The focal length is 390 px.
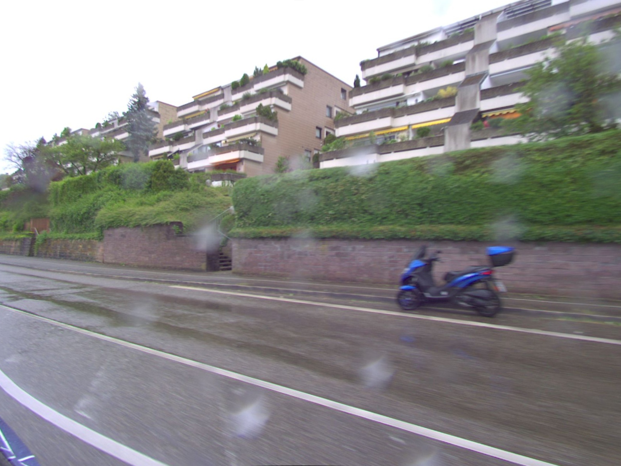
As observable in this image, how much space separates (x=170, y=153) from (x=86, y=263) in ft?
78.5

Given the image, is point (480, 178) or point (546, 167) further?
point (480, 178)

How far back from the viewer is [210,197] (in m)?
22.0

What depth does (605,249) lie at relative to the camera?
29.2 ft

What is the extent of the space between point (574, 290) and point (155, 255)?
635 inches

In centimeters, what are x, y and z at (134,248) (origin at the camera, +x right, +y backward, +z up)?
(-885, -1923, -75)

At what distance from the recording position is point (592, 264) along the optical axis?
9.03 m

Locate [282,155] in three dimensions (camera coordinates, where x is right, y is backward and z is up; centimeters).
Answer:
(-268, -3716, 721)

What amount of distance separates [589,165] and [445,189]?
3146 mm

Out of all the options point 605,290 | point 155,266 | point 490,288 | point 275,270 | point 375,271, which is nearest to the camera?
point 490,288

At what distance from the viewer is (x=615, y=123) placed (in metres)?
11.0

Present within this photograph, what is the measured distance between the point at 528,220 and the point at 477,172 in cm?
166

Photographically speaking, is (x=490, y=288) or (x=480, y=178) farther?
(x=480, y=178)

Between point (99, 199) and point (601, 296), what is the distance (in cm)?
2344

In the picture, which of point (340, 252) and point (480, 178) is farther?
point (340, 252)

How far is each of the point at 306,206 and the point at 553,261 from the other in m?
7.12

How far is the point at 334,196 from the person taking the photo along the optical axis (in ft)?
40.9

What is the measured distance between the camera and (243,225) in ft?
48.4

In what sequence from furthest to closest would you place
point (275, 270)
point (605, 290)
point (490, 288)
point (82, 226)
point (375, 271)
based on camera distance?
point (82, 226) → point (275, 270) → point (375, 271) → point (605, 290) → point (490, 288)

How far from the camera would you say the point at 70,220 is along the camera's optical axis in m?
26.3

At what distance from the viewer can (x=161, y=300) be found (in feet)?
57.3

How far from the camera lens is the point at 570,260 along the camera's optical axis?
9.25m

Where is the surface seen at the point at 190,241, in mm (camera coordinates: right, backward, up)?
(-5140, -16435, -353)
